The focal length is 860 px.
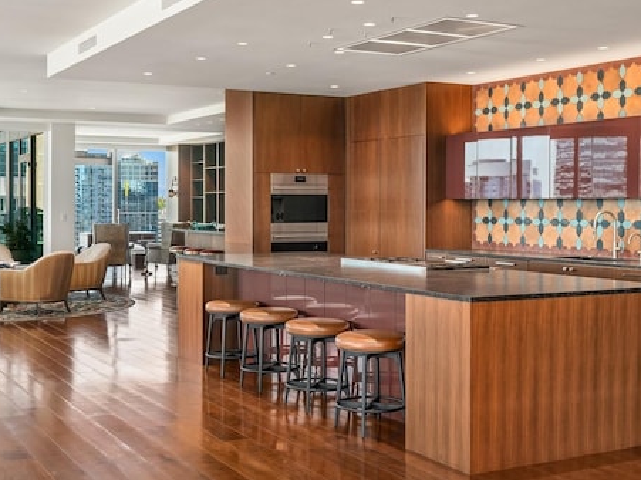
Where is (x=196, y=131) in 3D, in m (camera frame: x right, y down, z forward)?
(-2.37, -2.08, 16.51)

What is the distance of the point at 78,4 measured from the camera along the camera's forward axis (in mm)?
6529

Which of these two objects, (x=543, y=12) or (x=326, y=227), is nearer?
(x=543, y=12)

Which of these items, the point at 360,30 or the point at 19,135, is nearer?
the point at 360,30

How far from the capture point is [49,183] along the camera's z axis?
49.8 feet

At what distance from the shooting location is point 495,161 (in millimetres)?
8721

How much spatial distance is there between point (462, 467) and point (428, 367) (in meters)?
0.56

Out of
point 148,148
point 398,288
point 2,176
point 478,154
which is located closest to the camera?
point 398,288

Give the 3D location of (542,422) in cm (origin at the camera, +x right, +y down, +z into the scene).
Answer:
(117, 96, 458)

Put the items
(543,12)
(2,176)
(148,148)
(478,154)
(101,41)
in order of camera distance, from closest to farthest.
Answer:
(543,12), (101,41), (478,154), (2,176), (148,148)

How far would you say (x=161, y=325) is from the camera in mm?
9744

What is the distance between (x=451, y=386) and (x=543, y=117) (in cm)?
483

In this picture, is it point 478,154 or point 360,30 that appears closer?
point 360,30

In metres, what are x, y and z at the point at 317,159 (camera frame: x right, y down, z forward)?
(-0.03, -0.94, 10.13)

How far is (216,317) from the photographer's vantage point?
23.9 feet

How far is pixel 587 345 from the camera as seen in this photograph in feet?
15.5

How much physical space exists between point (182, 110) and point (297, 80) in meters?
5.98

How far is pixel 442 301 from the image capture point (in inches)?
179

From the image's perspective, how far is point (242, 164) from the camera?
32.2ft

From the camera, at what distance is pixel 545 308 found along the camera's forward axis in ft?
15.0

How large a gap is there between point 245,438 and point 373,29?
317cm

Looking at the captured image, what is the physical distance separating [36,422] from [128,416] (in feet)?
1.84

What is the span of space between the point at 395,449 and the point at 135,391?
229cm
